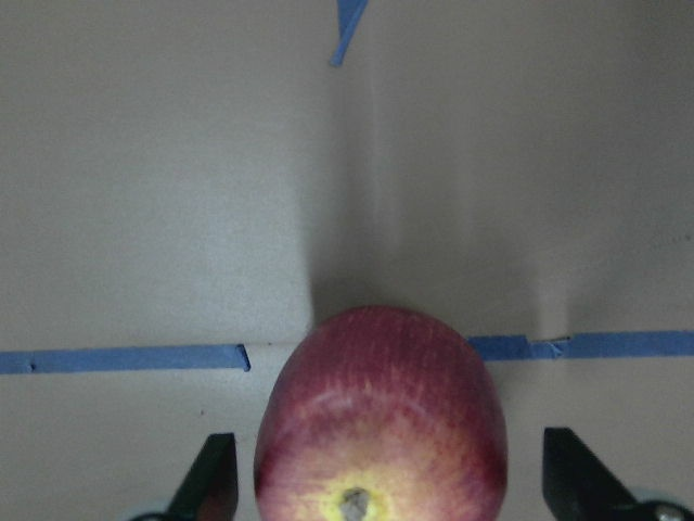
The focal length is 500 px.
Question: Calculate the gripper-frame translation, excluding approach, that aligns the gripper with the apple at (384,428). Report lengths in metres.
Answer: left 0.003 metres, up 0.021 metres

